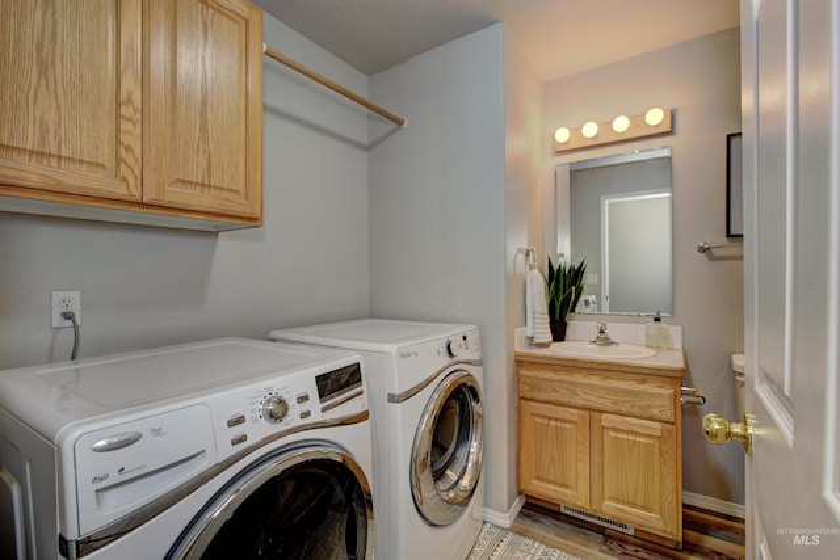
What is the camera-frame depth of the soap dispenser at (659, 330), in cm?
205.7
